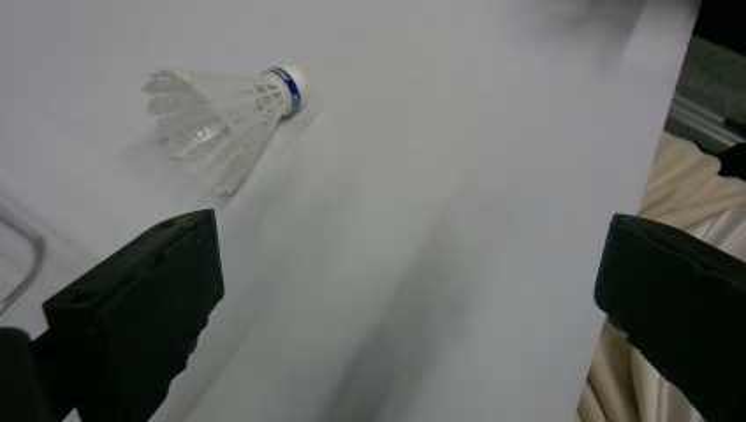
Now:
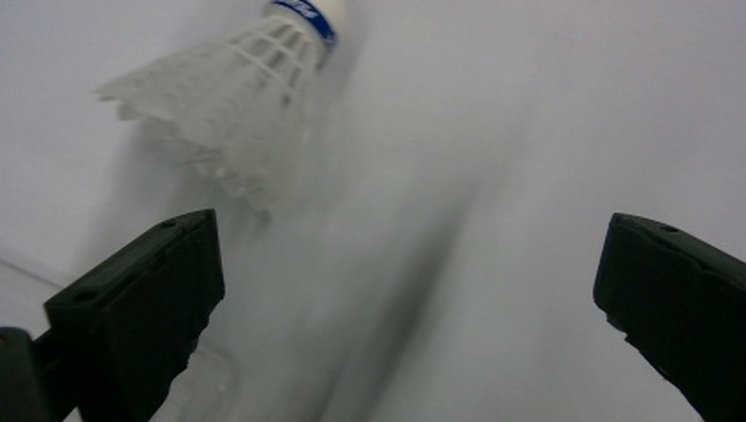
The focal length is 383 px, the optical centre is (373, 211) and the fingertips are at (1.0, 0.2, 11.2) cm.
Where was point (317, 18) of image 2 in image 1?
[290, 81]
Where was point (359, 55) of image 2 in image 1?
[314, 120]
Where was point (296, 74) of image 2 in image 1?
[273, 115]
